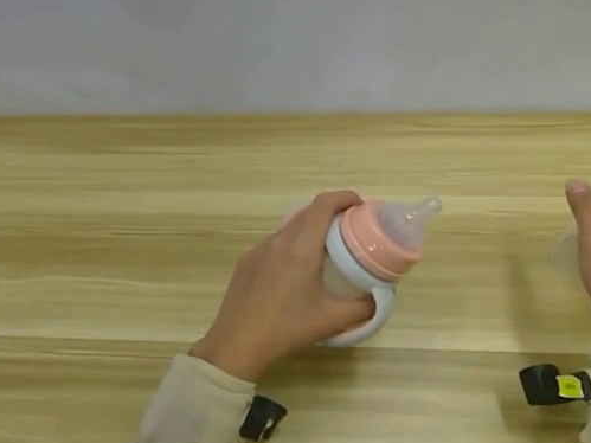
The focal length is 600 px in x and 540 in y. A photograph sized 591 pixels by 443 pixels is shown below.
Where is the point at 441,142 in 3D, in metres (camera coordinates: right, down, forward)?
(0.153, -0.093, 0.644)

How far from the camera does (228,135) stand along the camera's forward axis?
667mm

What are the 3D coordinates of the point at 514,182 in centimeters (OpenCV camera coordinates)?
(21.3, -4.3, 60.1)

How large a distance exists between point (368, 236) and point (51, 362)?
30.7cm

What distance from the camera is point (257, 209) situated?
0.603 metres

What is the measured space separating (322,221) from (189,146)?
299 mm

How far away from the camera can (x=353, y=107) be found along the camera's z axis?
2.223 ft

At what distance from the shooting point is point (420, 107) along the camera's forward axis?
67.6cm

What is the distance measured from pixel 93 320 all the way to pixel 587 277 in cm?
39.5

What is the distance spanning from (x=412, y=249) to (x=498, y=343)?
16.8cm

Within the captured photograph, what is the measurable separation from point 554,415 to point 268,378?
0.727 ft

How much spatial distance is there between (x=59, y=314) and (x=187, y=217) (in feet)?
0.510

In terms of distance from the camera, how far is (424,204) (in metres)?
0.398

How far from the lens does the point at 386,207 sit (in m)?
0.405

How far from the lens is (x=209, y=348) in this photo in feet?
1.295

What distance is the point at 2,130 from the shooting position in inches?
26.72

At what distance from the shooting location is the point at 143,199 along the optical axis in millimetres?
616

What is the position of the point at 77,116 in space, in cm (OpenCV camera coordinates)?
(-25.8, -13.7, 69.4)
